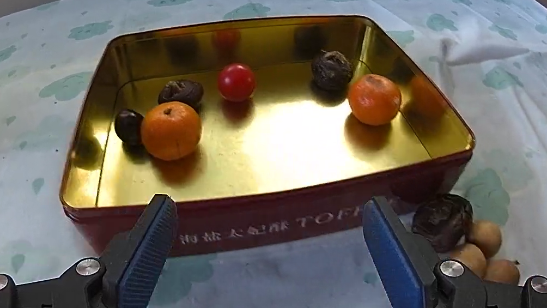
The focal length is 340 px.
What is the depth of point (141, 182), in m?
0.208
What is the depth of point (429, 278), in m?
0.065
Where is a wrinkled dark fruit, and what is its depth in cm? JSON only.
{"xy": [444, 218], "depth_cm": 16.3}
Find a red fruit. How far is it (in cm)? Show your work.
Pixel: (238, 83)
Opposite edges: (217, 82), (256, 82)
Size in the image = 256 − 217 = 39 px
Physical size ≈ 3.1 cm
Depth = focal length × physical size / size in the image = 340 × 3.1 / 39 = 27.0 cm
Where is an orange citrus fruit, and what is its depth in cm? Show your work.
Pixel: (171, 125)
Opposite edges: (140, 131), (201, 131)
Size in the image = 201 − 140 = 61 px
Physical size ≈ 4.0 cm
Depth = focal length × physical size / size in the image = 340 × 4.0 / 61 = 22.3 cm
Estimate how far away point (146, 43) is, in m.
0.270
